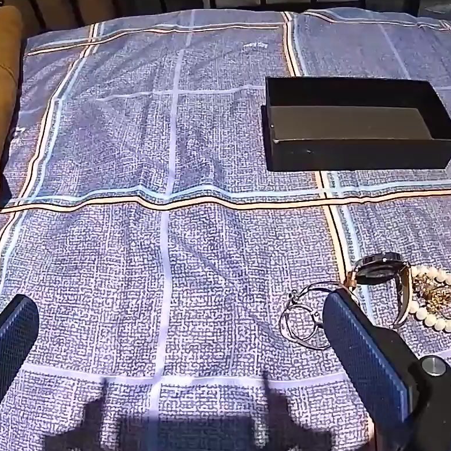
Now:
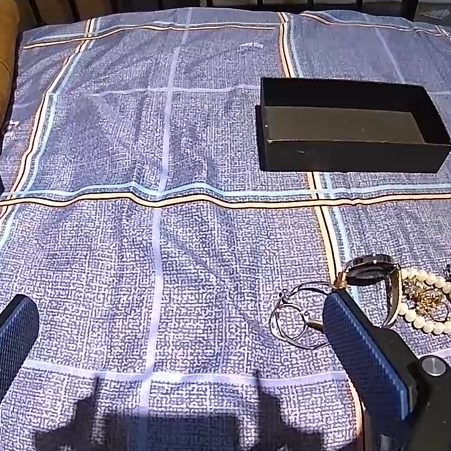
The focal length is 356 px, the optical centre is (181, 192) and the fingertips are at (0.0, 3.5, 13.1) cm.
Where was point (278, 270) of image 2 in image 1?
[287, 270]
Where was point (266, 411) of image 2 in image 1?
[277, 413]
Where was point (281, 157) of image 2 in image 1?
[287, 157]
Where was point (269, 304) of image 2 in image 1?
[279, 305]
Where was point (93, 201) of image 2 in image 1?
[100, 206]
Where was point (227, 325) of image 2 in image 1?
[237, 327]
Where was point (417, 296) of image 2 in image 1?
[428, 294]
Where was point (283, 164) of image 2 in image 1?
[290, 164]
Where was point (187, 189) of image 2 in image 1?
[194, 191]
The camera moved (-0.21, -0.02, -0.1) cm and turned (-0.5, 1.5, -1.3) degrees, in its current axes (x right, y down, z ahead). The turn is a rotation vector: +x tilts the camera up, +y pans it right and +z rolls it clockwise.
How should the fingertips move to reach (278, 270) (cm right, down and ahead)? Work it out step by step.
Match in image 1: (287, 270)
Lens distortion: small
Without the rotation = (287, 270) rotated by (0.5, -1.5, 1.3) degrees = (275, 268)
Disparity in x = 275 − 278 = -3 px, too small to triangulate
Depth by eye ≈ 26.9 cm
Right of the camera ≈ 7.7 cm
Down from the camera ≈ 6.1 cm
From the fingertips = (right, down, depth) − fingertips = (7.7, 6.1, 26.9) − (0.0, 3.5, 13.1) = (7.7, 2.6, 13.8) cm
Would closing now pinch that exact spot? no
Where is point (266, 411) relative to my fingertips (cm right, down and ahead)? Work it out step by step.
Match in image 1: (277, 413)
Lens distortion: too large to triangulate
Depth by eye ≈ 19.7 cm
Right of the camera ≈ 5.6 cm
Down from the camera ≈ 14.4 cm
From the fingertips = (right, down, depth) − fingertips = (5.6, 14.4, 19.7) − (0.0, 3.5, 13.1) = (5.6, 10.9, 6.6) cm
Would closing now pinch that exact spot? no
